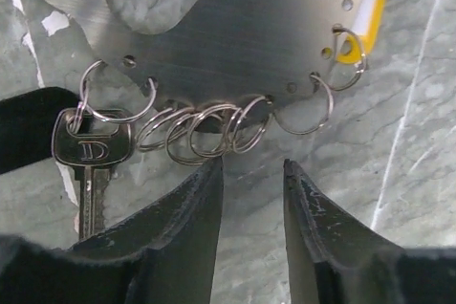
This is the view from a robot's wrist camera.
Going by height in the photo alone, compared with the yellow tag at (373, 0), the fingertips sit lower.
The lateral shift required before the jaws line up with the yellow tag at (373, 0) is 0.045 m to the right.
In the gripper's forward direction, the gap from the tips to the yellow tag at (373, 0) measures 0.054 m.
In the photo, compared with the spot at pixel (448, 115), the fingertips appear lower.
